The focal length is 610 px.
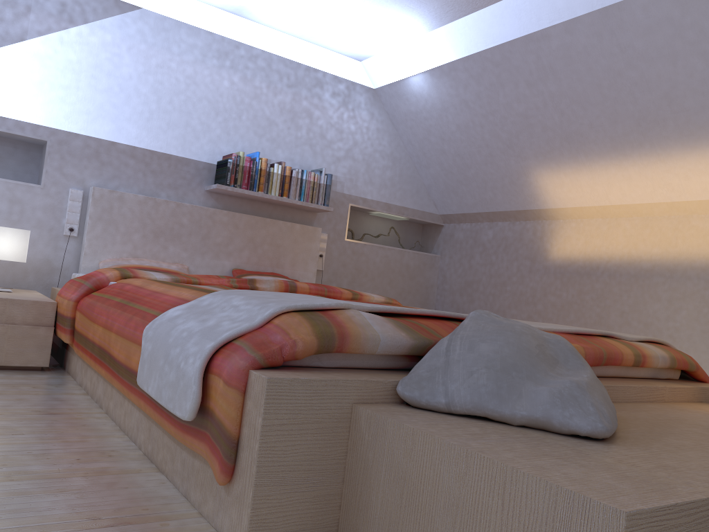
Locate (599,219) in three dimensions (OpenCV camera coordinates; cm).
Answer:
(167, -32, 419)

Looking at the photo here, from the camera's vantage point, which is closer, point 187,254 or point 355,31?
point 187,254

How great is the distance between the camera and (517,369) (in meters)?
1.37

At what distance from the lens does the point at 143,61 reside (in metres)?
4.00

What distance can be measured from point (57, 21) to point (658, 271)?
3.97m

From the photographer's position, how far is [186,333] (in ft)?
5.03

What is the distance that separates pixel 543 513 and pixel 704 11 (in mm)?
2942

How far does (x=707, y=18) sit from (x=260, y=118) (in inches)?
111

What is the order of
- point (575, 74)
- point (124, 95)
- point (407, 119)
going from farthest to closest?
point (407, 119), point (124, 95), point (575, 74)

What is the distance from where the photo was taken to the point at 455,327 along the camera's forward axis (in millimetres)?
1712

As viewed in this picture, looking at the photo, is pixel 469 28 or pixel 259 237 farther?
pixel 259 237

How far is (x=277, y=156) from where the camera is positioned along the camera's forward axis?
4.55 metres

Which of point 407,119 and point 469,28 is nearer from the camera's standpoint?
point 469,28

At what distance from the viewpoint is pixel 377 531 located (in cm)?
121

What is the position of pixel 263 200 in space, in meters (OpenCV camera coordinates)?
(-0.66, -0.47, 4.42)

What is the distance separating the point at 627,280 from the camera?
396 centimetres

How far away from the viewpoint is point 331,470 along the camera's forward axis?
1306mm

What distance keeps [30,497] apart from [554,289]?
148 inches

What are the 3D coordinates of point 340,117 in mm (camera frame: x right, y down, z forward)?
(-112, -1172, 4847)

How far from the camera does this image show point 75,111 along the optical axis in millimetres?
3782

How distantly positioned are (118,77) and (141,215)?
890mm

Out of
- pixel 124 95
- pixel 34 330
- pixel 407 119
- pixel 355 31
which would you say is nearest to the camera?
pixel 34 330

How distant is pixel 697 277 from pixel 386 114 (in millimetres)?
2654
